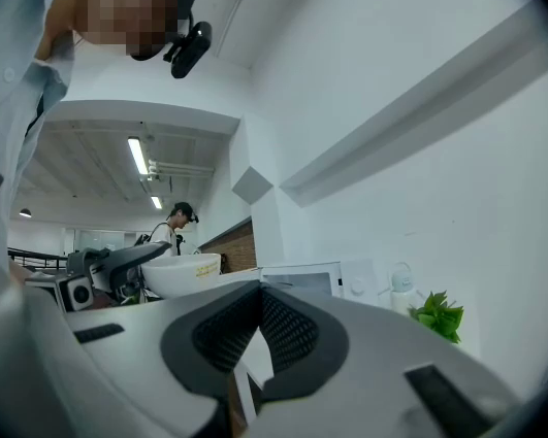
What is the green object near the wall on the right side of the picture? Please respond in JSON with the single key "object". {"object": "green leaves"}
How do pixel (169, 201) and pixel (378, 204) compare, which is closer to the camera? pixel (378, 204)
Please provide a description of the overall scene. The photo shows an indoor space with white walls and lit ceiling lights, viewed from a low angle with dark gripper jaws in the foreground. One person leans in at the upper left, and another person wearing dark headwear stands in the background. A white bowl, a pale box-shaped appliance and some green leaves are also visible.
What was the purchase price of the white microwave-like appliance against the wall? The photo cannot show its price.
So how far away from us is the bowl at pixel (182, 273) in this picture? roughly 13.2 cm
